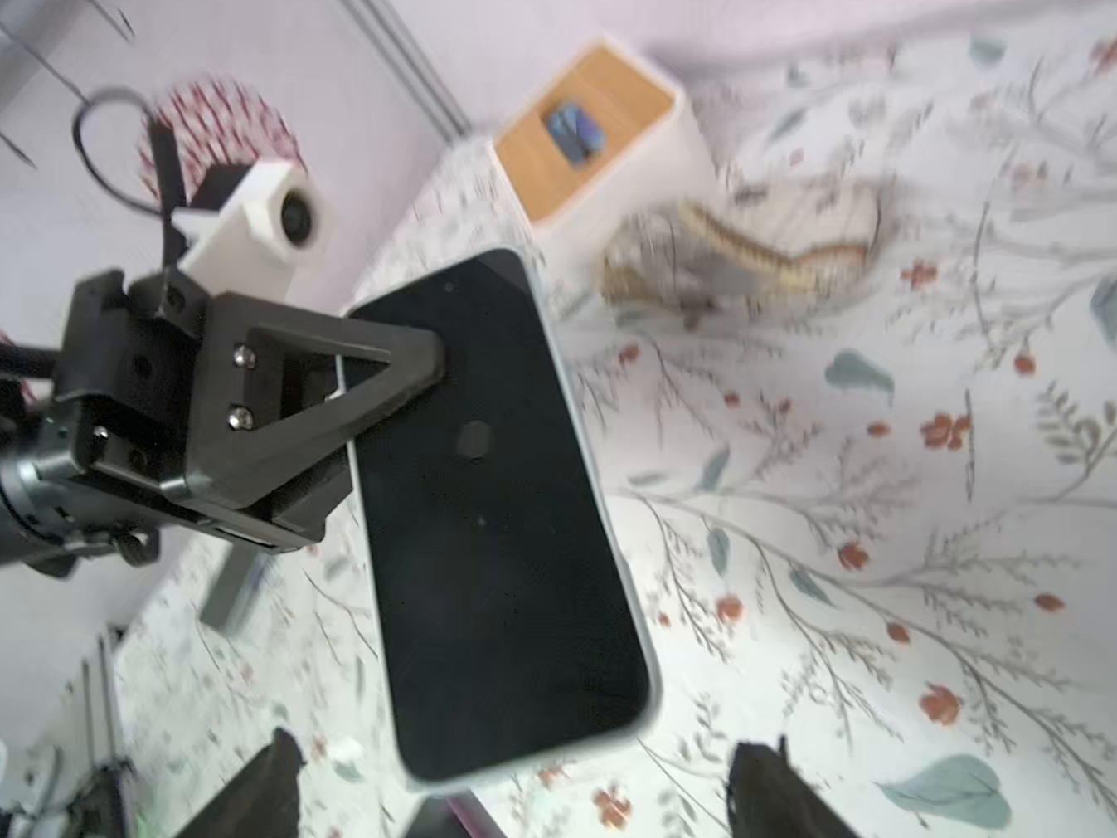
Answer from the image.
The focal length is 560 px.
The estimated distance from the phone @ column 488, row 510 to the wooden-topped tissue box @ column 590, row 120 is 13.9 inches.
